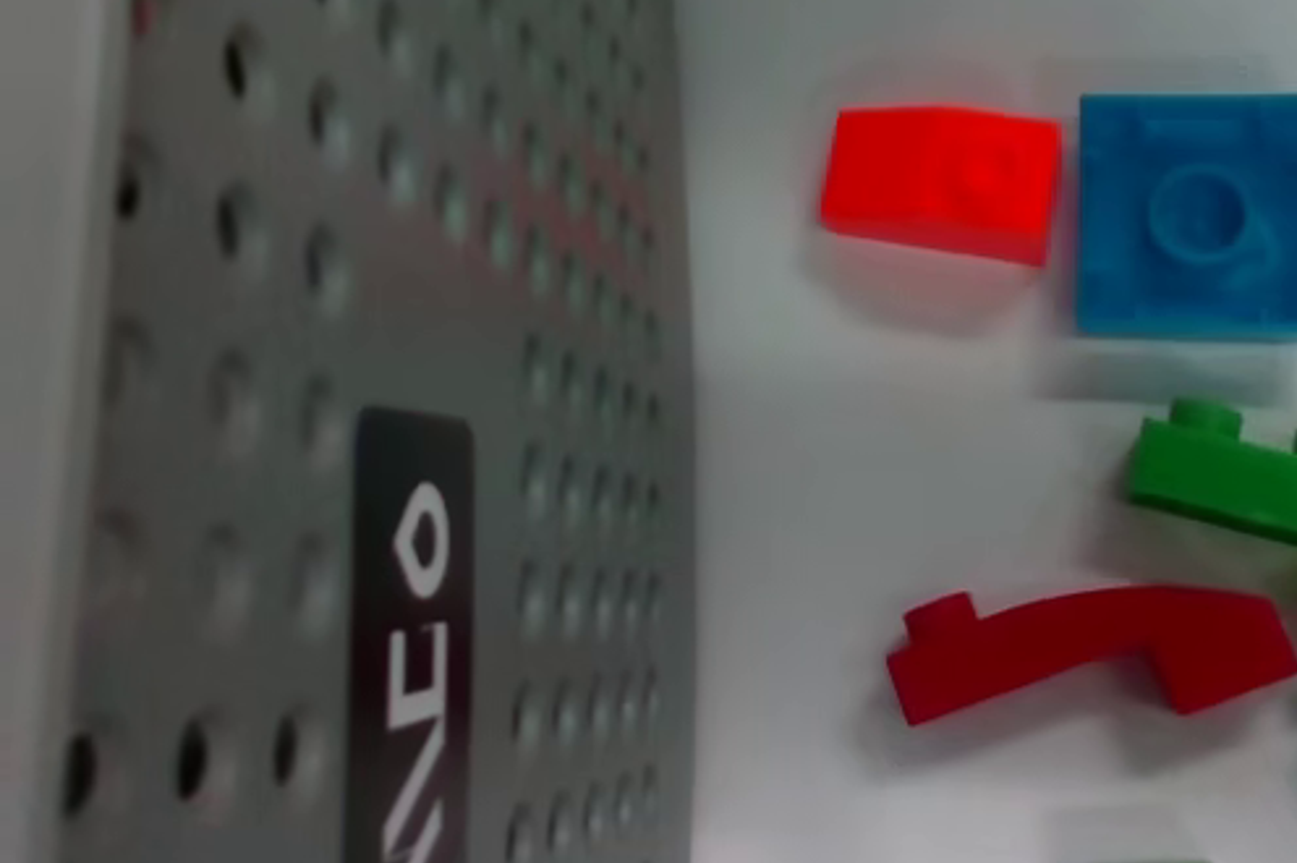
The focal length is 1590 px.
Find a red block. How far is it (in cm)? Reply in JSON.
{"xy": [942, 179], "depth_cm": 21.1}
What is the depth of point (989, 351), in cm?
22.1
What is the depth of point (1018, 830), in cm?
20.6
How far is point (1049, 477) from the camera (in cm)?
21.5
